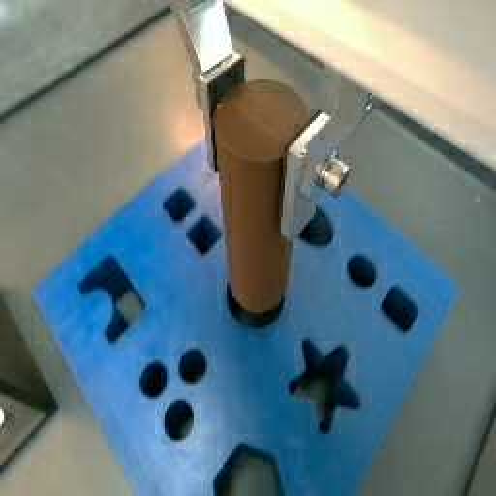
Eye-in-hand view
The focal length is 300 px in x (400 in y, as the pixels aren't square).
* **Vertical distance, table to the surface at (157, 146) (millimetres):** 0
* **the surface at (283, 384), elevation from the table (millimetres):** 51
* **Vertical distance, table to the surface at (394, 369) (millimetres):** 50
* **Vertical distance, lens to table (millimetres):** 255
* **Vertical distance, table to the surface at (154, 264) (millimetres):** 52
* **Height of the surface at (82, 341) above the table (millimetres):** 52
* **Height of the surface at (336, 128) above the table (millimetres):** 181
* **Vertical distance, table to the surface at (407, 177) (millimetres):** 0
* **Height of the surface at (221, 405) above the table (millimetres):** 51
